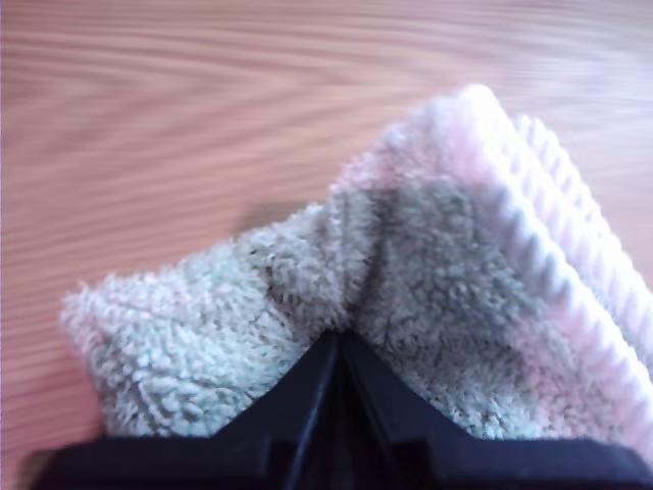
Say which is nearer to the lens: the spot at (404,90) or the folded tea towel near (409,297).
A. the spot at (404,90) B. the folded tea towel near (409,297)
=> B. the folded tea towel near (409,297)
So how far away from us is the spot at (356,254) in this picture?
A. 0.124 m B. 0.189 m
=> A. 0.124 m
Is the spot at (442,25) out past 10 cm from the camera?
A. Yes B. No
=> A. Yes
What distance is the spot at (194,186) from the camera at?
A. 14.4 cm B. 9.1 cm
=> A. 14.4 cm
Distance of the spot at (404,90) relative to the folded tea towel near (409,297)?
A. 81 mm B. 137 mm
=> A. 81 mm
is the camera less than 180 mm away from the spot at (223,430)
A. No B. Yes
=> B. Yes
